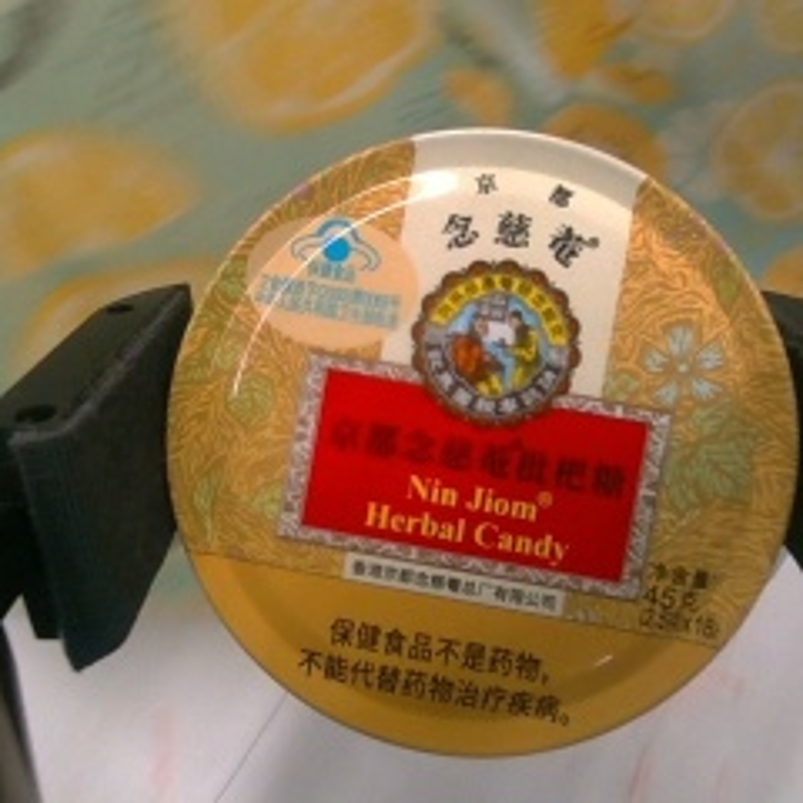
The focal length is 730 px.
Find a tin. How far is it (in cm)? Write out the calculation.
Location: (483, 443)
Endpoints: (172, 443), (794, 443)
Size in the image = 794 - 172 = 622 px
True size: about 6.3 cm
Depth = focal length * true size / size in the image = 730 * 6.3 / 622 = 7.4 cm
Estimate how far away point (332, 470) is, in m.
0.07
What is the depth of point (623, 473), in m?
0.07
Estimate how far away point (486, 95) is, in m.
0.27
